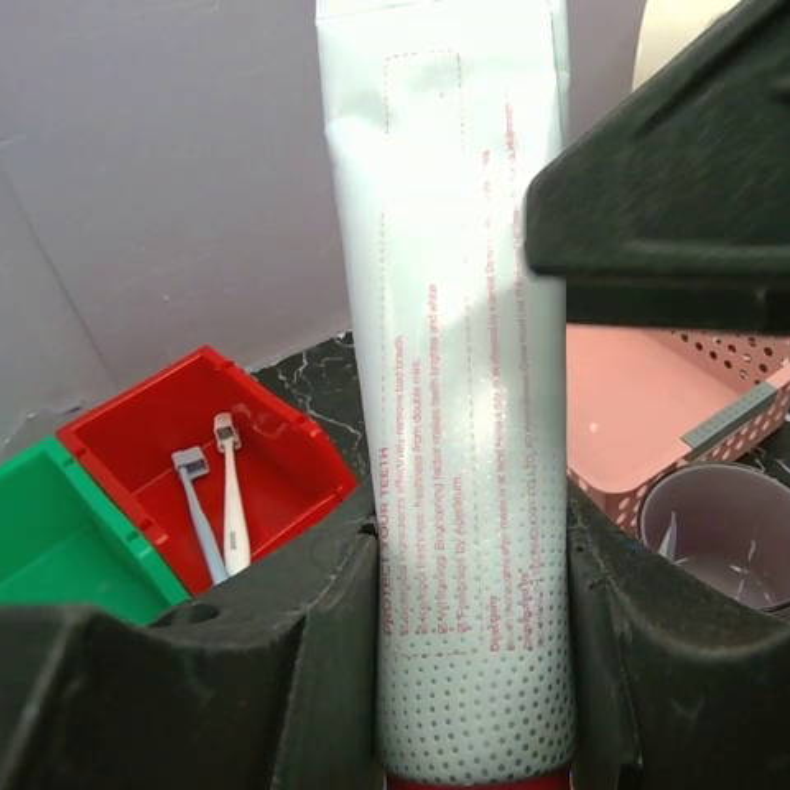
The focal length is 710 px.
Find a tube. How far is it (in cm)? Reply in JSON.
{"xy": [445, 73], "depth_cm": 10.4}
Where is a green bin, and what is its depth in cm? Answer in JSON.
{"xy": [27, 542], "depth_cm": 48.2}
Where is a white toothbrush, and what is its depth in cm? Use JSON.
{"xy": [226, 435], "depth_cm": 54.4}
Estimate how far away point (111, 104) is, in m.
0.480
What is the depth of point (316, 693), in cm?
7.6
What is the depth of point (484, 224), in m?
0.106
